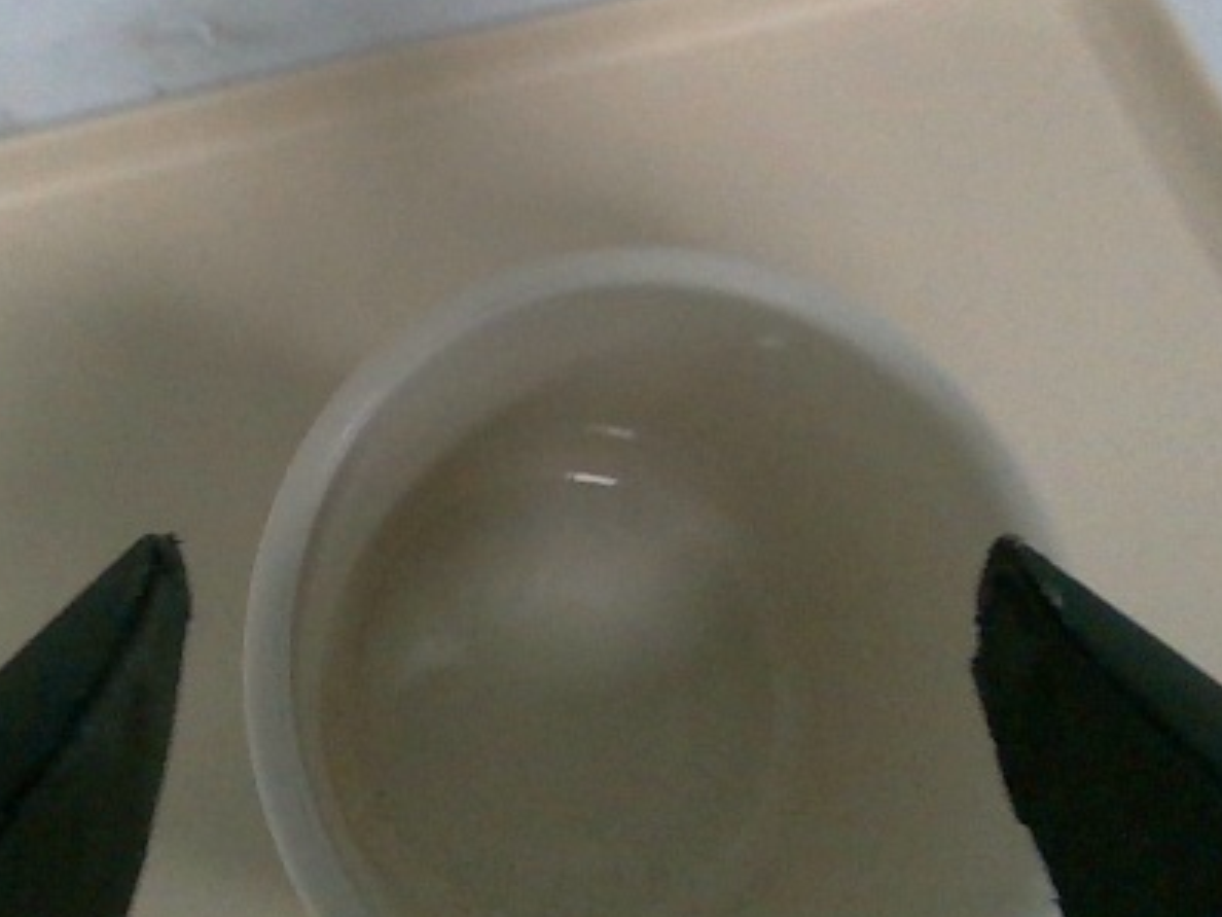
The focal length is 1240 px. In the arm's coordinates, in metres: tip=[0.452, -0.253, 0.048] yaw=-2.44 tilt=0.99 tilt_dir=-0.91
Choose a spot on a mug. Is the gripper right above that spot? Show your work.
Mug: at (646, 656)
Going straight down, the gripper lands at: (436, 725)
Gap right in the picture: about 0.036 m
Gap up in the picture: about 0.012 m
Picture right, in the arm's axes = (cos(yaw), sin(yaw)) = (cos(-2.44), sin(-2.44)) = (-0.764, -0.645)
Picture up, in the arm's axes = (-sin(yaw), cos(yaw)) = (0.645, -0.764)
Move = gap right * picture right + gap up * picture up = 0.036 * (-0.764, -0.645) + 0.012 * (0.645, -0.764) = (-0.020, -0.032) m
New position = tip + move = (0.452, -0.253) + (-0.020, -0.032) = (0.432, -0.285) m
Length of the move = sqrt((-0.020)^2 + (-0.032)^2) = 0.038 m
Lined up (within 0.02 m)? 0.038 >= 0.02, so no
